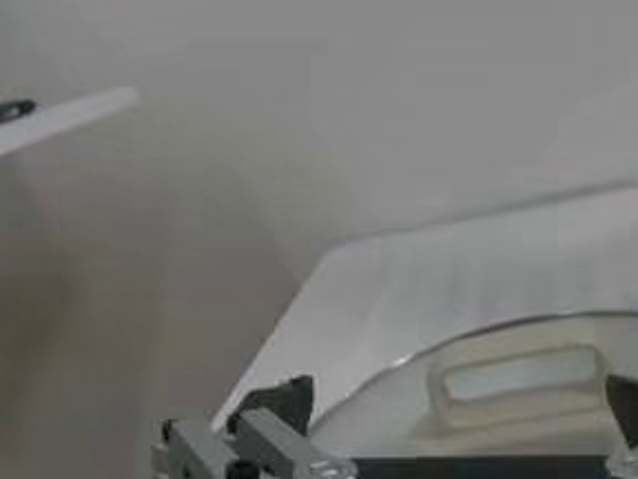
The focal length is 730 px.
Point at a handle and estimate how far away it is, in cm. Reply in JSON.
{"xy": [517, 360], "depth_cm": 36.9}
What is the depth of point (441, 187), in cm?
72.9
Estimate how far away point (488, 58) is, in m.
0.681
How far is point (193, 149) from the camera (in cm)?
74.8
